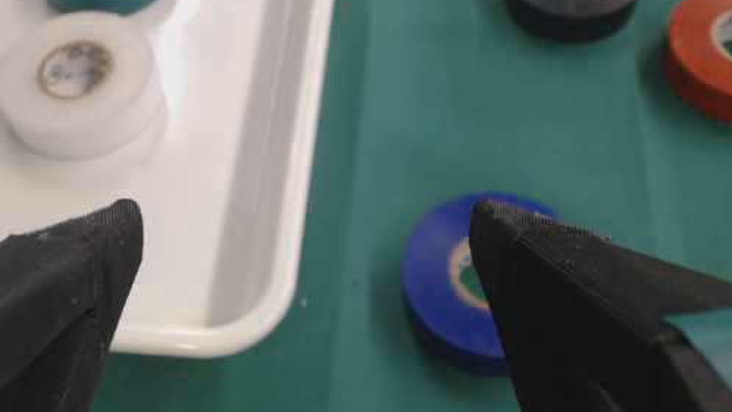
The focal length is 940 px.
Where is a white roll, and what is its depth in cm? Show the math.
Location: (78, 90)
Edges: (9, 121), (151, 50)
Size in the image = √((151 − 9)² + (121 − 50)²) = 159 px
True size ≈ 7.4 cm
Depth = focal length × true size / size in the image = 940 × 7.4 / 159 = 43.7 cm
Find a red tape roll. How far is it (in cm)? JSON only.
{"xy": [722, 31], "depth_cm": 44.7}
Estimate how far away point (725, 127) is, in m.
0.426
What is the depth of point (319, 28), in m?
0.424
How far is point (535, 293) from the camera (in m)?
0.133
